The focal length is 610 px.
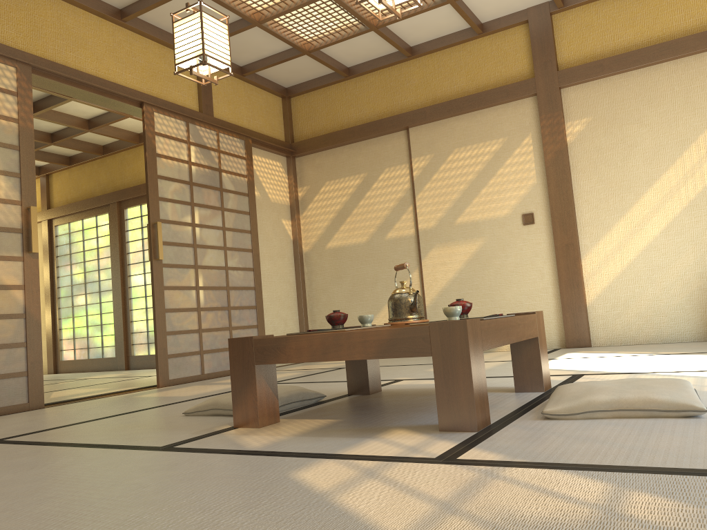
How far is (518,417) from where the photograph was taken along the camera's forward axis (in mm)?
2103

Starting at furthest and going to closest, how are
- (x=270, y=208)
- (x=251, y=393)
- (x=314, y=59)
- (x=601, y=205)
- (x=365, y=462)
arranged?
(x=270, y=208), (x=314, y=59), (x=601, y=205), (x=251, y=393), (x=365, y=462)

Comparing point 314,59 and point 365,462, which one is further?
point 314,59

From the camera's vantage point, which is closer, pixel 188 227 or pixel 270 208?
pixel 188 227

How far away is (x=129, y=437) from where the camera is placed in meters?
2.40

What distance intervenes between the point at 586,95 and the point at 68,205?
6.92m

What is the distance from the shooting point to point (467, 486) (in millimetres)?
1319

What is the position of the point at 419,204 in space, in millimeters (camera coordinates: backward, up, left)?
(-5953, 587, -641)

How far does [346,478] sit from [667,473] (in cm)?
71

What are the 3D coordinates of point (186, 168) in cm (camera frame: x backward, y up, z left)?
(-523, 83, 143)

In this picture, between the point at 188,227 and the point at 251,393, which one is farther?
the point at 188,227

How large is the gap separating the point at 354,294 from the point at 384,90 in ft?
6.88

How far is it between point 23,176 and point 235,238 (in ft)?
6.69

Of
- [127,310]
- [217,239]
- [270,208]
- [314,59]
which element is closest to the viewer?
[217,239]

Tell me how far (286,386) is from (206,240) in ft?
8.49

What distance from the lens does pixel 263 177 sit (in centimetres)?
630

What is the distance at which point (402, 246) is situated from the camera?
606 cm

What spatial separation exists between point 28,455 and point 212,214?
11.4 feet

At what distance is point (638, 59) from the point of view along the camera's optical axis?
4934mm

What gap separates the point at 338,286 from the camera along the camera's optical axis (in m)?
6.42

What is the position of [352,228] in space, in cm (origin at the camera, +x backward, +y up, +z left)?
(-636, 38, 1)

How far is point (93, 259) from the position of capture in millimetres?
8442

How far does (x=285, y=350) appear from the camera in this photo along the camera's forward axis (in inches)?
90.2
